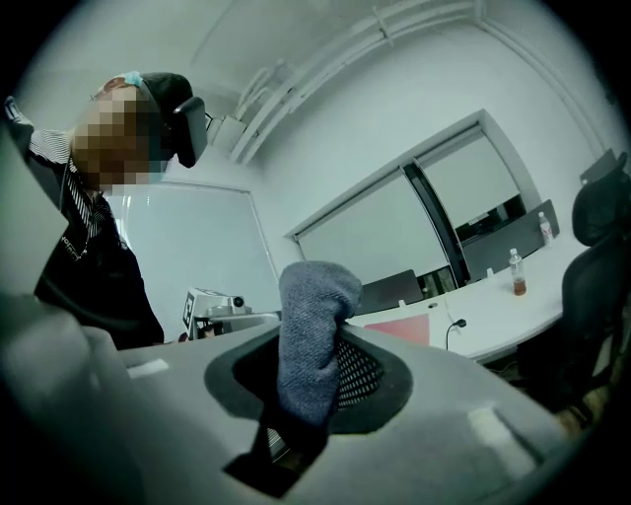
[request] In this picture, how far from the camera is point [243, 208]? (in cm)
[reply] Around 136.1cm.
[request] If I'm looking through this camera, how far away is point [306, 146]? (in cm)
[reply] Around 133.8cm.
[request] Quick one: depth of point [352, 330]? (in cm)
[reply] Around 8.4cm.
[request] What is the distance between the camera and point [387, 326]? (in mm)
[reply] Around 812mm.
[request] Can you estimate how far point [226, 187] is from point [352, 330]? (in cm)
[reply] Around 160.2cm.
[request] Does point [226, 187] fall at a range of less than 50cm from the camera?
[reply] No.
